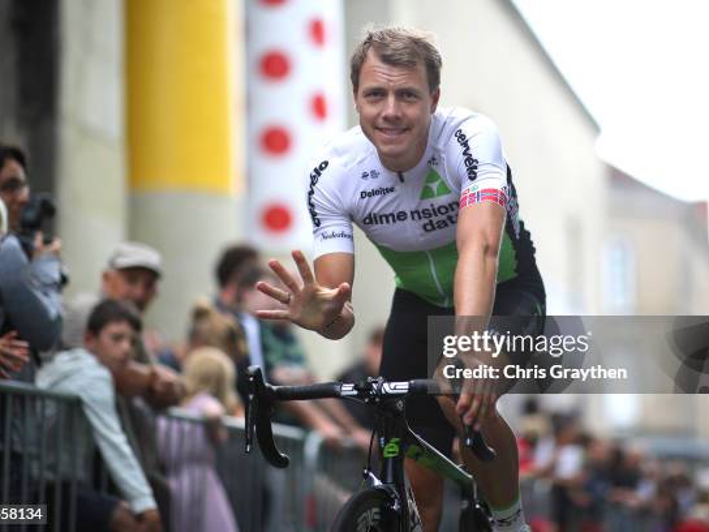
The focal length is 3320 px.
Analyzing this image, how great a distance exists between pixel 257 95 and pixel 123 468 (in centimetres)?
1578

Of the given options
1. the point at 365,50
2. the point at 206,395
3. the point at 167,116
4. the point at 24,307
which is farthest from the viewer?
the point at 167,116

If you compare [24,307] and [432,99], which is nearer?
[432,99]

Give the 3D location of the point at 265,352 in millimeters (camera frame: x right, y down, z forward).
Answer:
(-511, 496, 18985)

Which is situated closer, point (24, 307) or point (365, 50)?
point (365, 50)

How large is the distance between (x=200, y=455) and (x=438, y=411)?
19.2ft

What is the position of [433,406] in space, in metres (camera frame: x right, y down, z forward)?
(0.27, 0.47, 11.15)

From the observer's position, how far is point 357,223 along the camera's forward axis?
1107 cm

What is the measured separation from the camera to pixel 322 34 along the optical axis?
29484 mm

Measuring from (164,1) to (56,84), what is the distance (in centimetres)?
550

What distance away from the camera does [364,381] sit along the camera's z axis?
955cm

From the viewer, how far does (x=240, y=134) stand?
67.1m

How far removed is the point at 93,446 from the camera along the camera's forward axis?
14.4 metres

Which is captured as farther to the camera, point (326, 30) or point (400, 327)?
point (326, 30)

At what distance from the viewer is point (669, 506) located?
131 feet

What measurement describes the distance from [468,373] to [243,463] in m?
9.03

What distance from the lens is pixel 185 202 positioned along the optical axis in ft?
93.6

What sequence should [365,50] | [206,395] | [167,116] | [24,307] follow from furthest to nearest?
[167,116] > [206,395] > [24,307] > [365,50]

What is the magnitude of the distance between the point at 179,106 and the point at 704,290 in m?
11.5

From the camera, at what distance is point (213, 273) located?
93.1 ft

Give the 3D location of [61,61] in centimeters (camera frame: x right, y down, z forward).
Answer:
(-205, -143, 2320)

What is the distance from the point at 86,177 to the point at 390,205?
12.9 m

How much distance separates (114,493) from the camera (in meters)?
14.6
